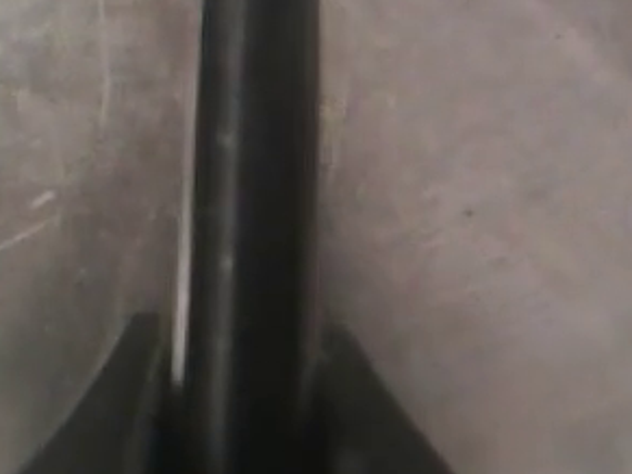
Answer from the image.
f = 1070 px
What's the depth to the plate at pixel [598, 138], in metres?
0.16
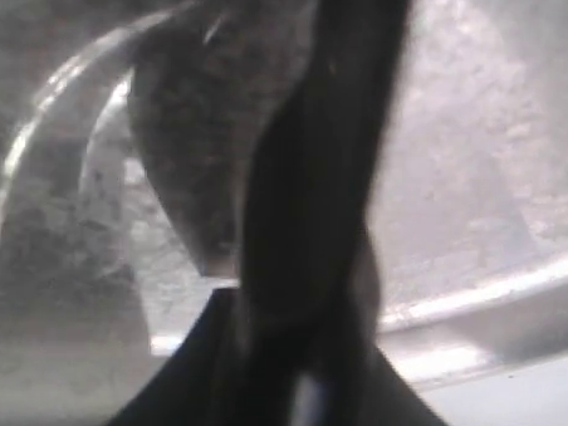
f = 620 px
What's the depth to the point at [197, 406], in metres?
0.08
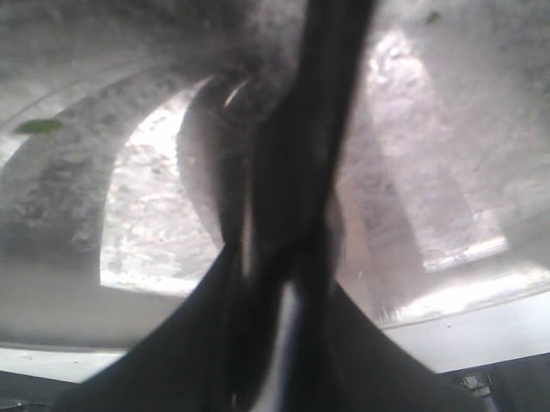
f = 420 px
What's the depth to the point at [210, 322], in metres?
0.08
